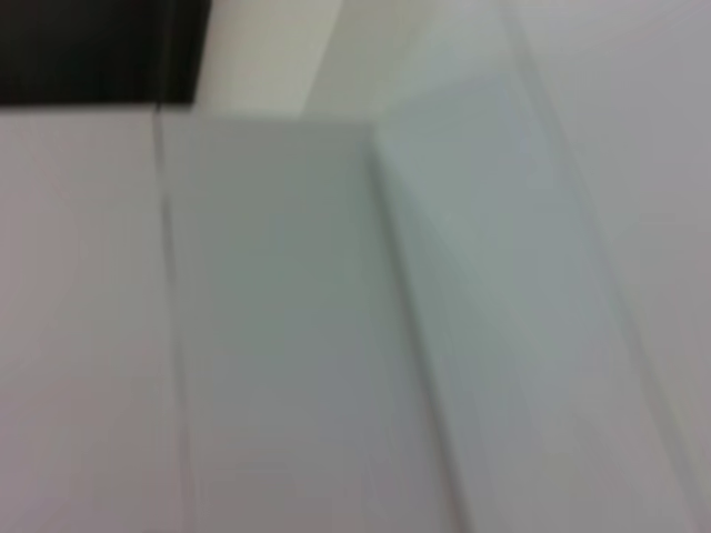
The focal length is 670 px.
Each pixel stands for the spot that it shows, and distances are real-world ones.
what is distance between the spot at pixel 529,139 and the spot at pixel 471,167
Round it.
0.10 meters.
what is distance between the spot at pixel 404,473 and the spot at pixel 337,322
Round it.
0.21 meters.
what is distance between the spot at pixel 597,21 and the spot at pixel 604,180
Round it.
0.15 meters.
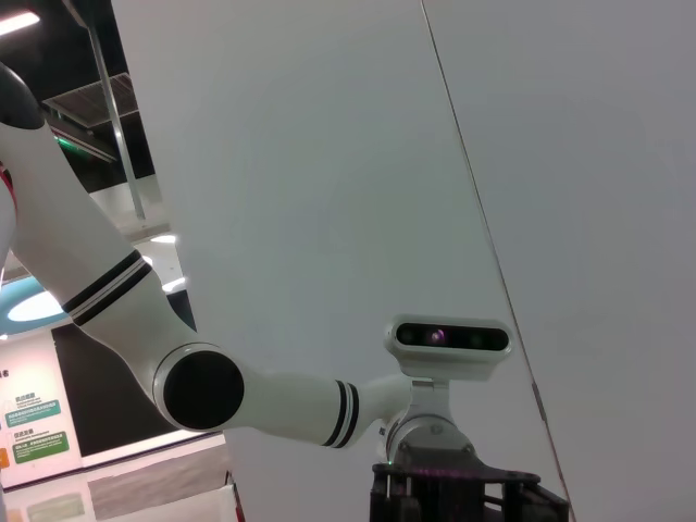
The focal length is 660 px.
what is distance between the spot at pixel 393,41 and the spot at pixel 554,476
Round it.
0.56 meters.
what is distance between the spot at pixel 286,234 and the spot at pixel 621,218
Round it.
0.40 meters.
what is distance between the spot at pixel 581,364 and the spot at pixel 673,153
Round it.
0.27 meters.
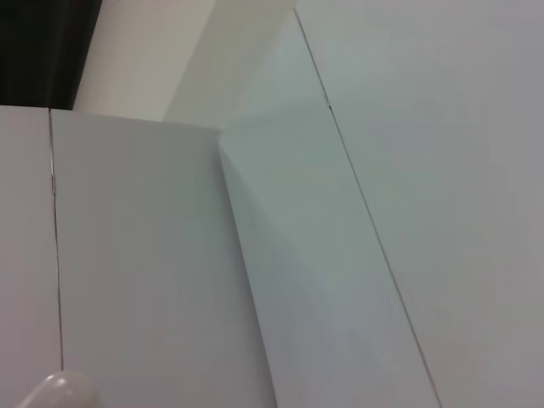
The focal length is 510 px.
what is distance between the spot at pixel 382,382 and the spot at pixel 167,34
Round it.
1.50 meters.
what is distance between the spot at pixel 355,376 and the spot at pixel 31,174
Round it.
0.68 meters.
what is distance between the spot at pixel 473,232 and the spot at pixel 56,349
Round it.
0.69 meters.
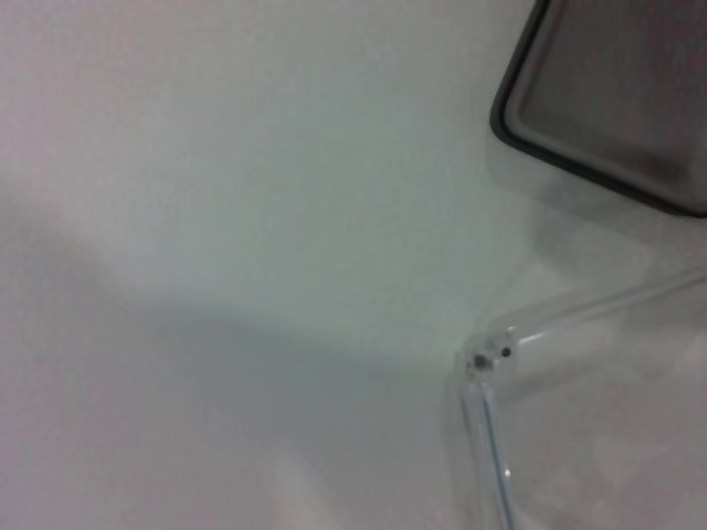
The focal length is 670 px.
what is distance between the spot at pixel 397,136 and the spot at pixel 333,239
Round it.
0.04 meters.
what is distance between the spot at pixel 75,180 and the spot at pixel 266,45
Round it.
0.07 meters.
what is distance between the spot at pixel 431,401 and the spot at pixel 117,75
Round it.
0.13 meters.
